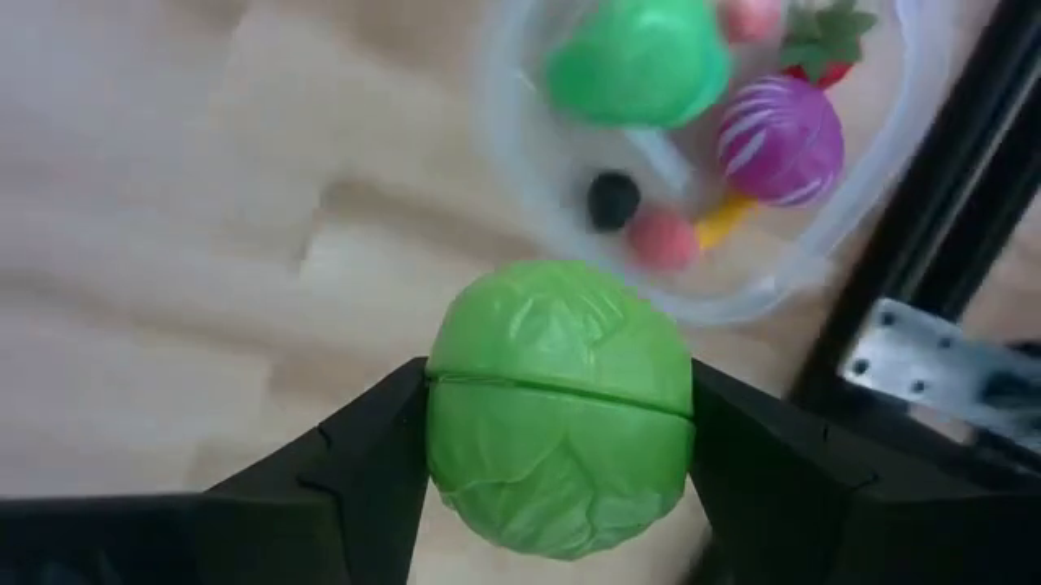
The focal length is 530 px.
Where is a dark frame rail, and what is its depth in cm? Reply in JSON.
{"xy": [927, 212], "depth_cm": 28.2}
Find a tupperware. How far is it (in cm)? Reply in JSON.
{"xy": [740, 293], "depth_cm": 28.7}
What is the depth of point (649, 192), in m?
0.251
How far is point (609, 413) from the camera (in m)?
0.083
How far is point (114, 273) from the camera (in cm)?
20.1
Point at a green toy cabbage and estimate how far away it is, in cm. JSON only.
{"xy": [558, 405], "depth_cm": 8.2}
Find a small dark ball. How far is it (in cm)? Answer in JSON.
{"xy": [614, 199], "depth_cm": 23.9}
